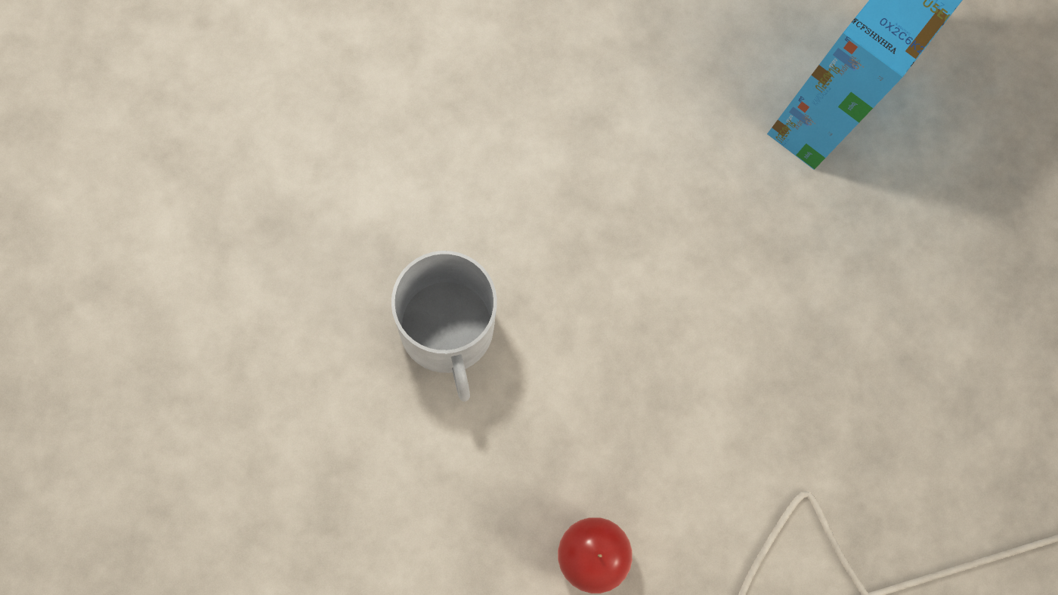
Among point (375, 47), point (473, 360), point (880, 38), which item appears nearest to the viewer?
point (880, 38)

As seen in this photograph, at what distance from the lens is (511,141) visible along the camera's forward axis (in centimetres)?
109.6

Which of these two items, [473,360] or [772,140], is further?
[772,140]

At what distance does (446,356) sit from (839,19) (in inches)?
22.30

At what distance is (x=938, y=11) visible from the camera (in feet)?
2.942

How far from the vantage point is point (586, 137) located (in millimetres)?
1101

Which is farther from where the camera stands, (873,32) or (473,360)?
(473,360)

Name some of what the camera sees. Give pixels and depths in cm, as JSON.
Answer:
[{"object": "box", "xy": [858, 74], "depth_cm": 92.1}]

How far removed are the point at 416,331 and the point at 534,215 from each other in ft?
0.546

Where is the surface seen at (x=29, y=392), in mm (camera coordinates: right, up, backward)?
(-469, -89, -1015)

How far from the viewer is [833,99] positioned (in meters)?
0.977

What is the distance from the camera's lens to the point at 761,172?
1.104 metres

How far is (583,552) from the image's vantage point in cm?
95.4

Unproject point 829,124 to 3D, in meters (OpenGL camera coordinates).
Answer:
(0.282, 0.163, -1.016)

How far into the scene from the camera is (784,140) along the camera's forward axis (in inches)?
43.26

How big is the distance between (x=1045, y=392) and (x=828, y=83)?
1.283ft

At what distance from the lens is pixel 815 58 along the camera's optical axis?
44.68 inches

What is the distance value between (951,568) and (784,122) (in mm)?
456
